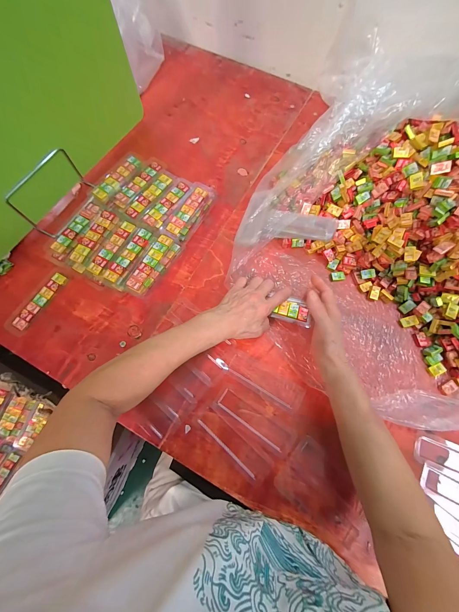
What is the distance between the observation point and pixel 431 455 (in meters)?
0.383

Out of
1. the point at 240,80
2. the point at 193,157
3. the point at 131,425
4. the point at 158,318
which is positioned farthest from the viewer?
the point at 240,80

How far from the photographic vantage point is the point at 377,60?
1.399 feet

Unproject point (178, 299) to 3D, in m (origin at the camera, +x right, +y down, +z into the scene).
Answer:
(-0.098, -0.012, 0.466)

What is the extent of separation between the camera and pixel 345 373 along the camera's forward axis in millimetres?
339

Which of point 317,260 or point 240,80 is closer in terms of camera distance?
point 317,260

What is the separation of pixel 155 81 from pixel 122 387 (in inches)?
31.24

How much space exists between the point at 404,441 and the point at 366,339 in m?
0.169

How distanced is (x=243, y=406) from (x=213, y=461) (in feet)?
0.303

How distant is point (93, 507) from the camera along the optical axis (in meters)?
0.210

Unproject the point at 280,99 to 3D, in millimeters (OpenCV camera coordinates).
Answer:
(137, -551, 647)

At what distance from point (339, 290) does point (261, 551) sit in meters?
0.406

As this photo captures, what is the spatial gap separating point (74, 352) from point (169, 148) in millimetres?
509

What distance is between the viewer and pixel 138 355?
0.331m

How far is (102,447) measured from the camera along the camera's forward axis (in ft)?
0.907

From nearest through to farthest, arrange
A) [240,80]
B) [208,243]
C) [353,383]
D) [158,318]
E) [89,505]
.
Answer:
[89,505] → [353,383] → [158,318] → [208,243] → [240,80]

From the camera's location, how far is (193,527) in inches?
9.64

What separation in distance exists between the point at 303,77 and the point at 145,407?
35.38 inches

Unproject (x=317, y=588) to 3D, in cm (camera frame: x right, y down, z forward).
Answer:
(8.3, 26.4, 22.7)

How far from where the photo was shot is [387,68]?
1.368 feet

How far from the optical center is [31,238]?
1.681 feet

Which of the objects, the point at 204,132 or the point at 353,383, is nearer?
the point at 353,383

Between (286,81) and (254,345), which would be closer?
(254,345)
